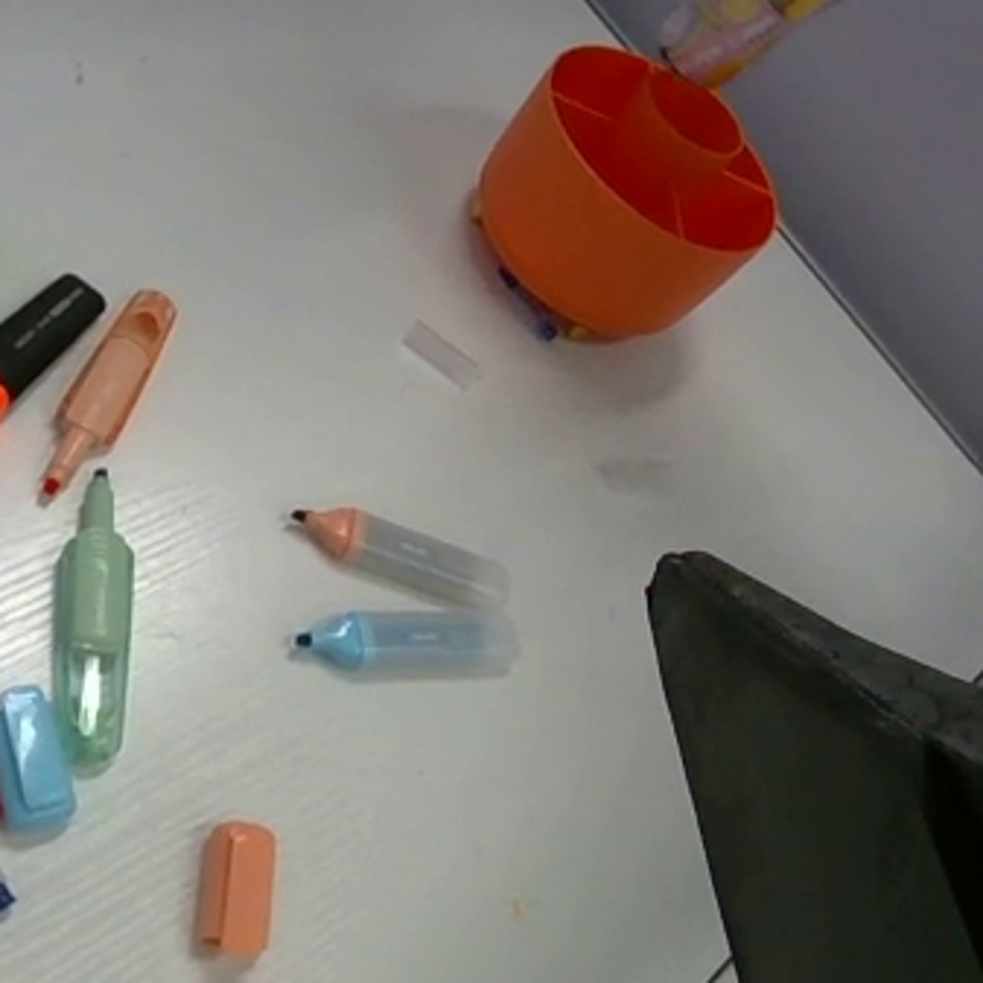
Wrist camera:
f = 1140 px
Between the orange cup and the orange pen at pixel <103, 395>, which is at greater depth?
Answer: The orange cup
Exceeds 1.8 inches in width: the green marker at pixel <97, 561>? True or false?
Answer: False
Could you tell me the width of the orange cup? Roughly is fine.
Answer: Approximately 6 inches
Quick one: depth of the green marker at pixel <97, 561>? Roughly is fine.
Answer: Approximately 16 inches
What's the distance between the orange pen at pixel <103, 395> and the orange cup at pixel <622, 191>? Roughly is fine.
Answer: Approximately 12 inches
